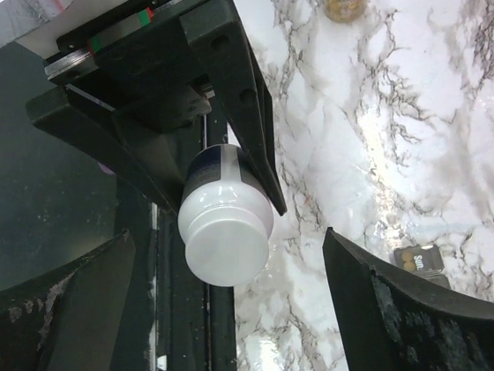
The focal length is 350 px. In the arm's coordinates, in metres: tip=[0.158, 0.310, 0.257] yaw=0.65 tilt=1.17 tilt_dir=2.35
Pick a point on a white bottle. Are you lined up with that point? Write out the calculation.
White bottle: pixel (225, 213)
Spot straight below the gripper: (233, 243)
Offset right in the picture ≈ -0.002 m
Offset up in the picture ≈ 0.013 m
Picture right, in the arm's axes = (cos(yaw), sin(yaw)) = (cos(0.65), sin(0.65)) = (0.796, 0.605)
Picture up, in the arm's axes = (-sin(yaw), cos(yaw)) = (-0.605, 0.796)
Move = offset right × picture right + offset up × picture up = -0.002 × (0.796, 0.605) + 0.013 × (-0.605, 0.796) = (-0.009, 0.009) m
New position = tip + move = (0.158, 0.310) + (-0.009, 0.009) = (0.149, 0.319) m
Length of the move = √((-0.009)² + 0.009²) = 0.013 m
Lined up (within 0.02 m)? 0.013 < 0.02, so yes
